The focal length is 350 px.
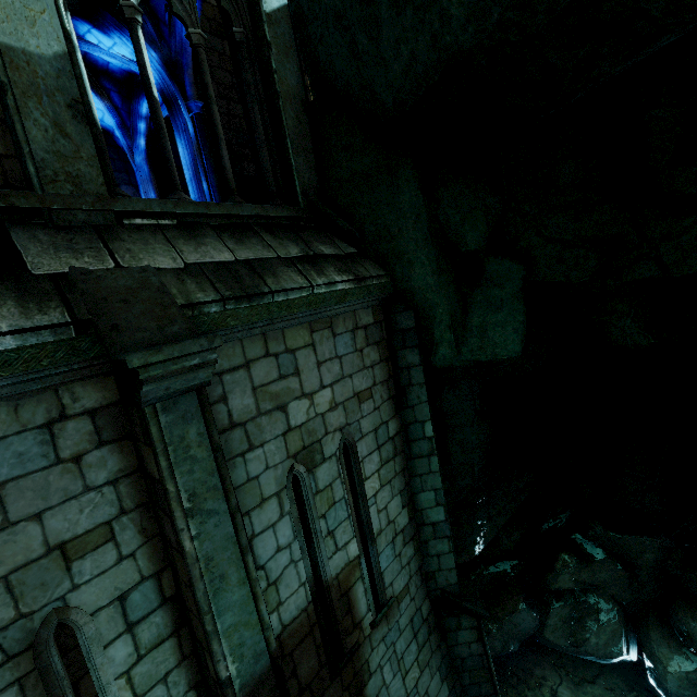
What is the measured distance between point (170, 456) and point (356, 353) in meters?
3.10

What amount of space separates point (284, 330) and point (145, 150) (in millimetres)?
8402

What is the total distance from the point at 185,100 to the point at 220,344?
7040 millimetres

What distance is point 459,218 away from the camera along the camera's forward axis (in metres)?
5.29

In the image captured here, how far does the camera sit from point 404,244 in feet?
17.5

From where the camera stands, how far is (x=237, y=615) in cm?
330

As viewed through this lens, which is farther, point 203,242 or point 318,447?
point 318,447

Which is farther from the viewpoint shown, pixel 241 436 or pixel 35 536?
pixel 241 436

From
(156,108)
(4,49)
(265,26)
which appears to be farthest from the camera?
(265,26)

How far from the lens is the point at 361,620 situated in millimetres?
5316

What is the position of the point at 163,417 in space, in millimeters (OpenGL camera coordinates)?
(-1527, -572, -2883)

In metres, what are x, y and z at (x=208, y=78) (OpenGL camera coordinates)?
(-1.95, 3.76, -4.86)

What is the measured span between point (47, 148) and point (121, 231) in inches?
34.7

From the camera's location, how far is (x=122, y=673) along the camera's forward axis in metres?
3.08

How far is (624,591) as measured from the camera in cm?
1199

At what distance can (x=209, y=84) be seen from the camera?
487cm

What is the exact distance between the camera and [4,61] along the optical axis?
10.1 ft

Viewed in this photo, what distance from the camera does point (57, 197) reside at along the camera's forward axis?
3299mm

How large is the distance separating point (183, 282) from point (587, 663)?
17.4 meters

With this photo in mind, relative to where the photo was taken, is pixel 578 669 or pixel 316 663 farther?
pixel 578 669

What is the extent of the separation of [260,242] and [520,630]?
1553cm

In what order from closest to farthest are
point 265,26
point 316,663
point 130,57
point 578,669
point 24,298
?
point 24,298 → point 316,663 → point 265,26 → point 130,57 → point 578,669

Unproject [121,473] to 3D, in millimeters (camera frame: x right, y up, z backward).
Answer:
(-2037, -1119, -3127)
